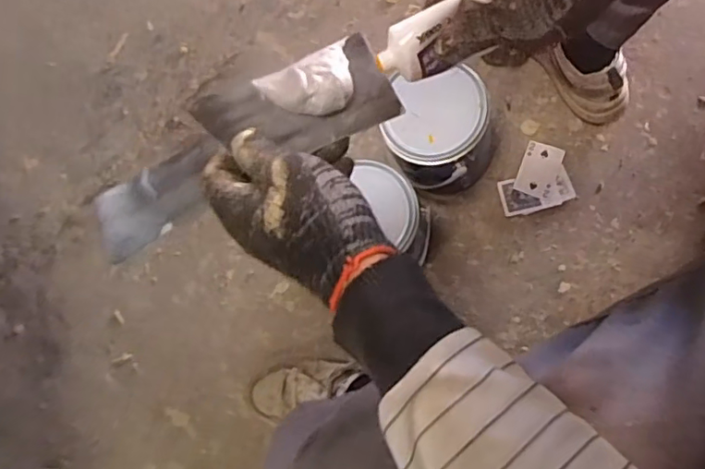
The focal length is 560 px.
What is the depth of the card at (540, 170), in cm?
83.4
